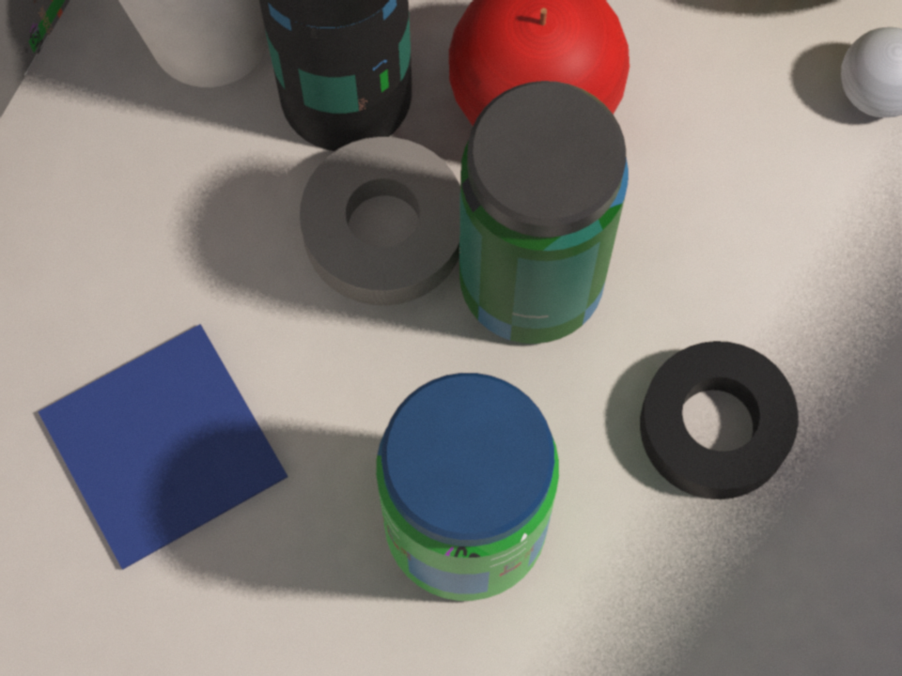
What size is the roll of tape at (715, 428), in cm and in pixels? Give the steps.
True span ≈ 6.6 cm
Edges: (690, 493), (748, 347)
Span in the image = √((748 − 690)² + (493 − 347)²) = 157 px
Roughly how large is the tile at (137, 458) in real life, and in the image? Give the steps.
True span ≈ 7.8 cm
Edges: (80, 490), (243, 399)
Span in the image = √((243 − 80)² + (490 − 399)²) = 187 px
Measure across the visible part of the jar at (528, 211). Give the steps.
True span ≈ 6.0 cm
Edges: (460, 210), (620, 213)
Span in the image = √((620 − 460)² + (213 − 210)²) = 160 px
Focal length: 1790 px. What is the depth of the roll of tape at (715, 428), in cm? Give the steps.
Distance from the camera = focal length × true span / span in the image = 1790 × 6.6 / 157 = 75.2 cm
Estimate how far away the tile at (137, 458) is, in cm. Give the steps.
Distance from the camera = focal length × true span / span in the image = 1790 × 7.8 / 187 = 74.7 cm
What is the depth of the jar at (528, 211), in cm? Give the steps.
Distance from the camera = focal length × true span / span in the image = 1790 × 6.0 / 160 = 67.1 cm
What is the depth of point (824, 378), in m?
0.766
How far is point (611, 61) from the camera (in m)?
0.748
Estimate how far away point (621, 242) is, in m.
0.786
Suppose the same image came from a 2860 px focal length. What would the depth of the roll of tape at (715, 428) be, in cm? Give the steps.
Distance from the camera = focal length × true span / span in the image = 2860 × 6.6 / 157 = 120.2 cm
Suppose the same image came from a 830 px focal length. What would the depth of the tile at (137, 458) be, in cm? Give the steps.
Distance from the camera = focal length × true span / span in the image = 830 × 7.8 / 187 = 34.6 cm
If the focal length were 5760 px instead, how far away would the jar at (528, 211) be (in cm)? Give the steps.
Distance from the camera = focal length × true span / span in the image = 5760 × 6.0 / 160 = 216.0 cm
